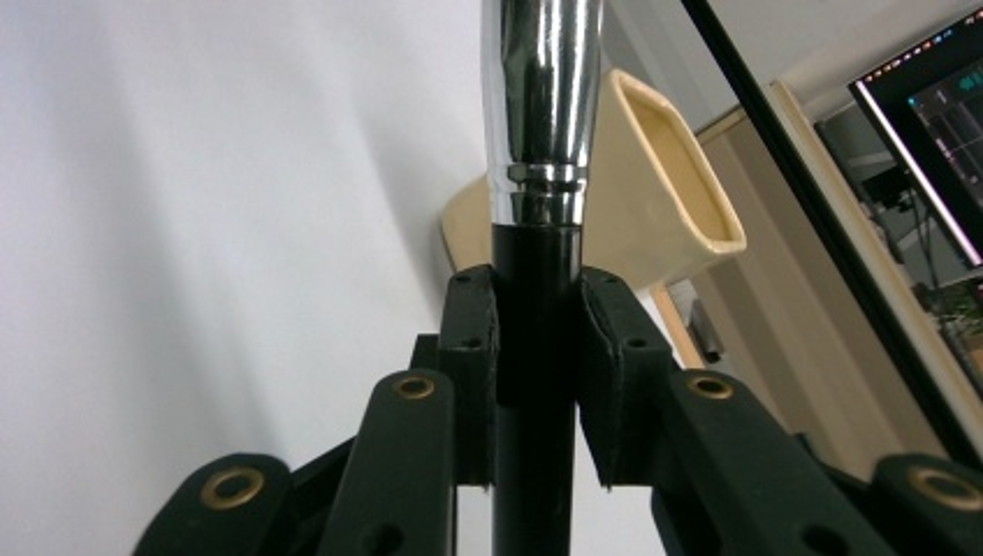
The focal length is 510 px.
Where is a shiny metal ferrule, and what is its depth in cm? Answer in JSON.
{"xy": [541, 40], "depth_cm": 7.2}
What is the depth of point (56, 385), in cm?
12.2
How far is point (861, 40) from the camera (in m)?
1.209
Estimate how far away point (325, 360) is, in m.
0.176
